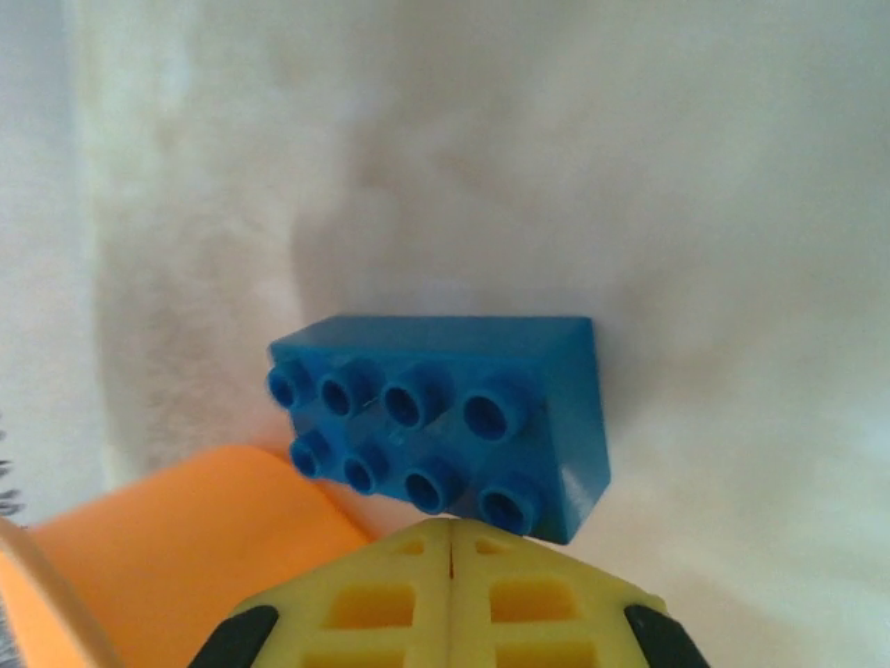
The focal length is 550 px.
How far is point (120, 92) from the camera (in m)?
0.148
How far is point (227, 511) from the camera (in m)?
0.128
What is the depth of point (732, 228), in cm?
7.2
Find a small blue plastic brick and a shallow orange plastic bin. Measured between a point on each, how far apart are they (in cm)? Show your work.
Small blue plastic brick: pixel (459, 416), depth: about 8.8 cm
Shallow orange plastic bin: pixel (125, 581), depth: about 10.7 cm
Gap across the image: about 7.4 cm
Depth gap = 10.7 - 8.8 = 1.9 cm
Total distance = sqrt(gap across the image^2 + depth gap^2) = sqrt(7.4^2 + 1.9^2) = 7.6 cm
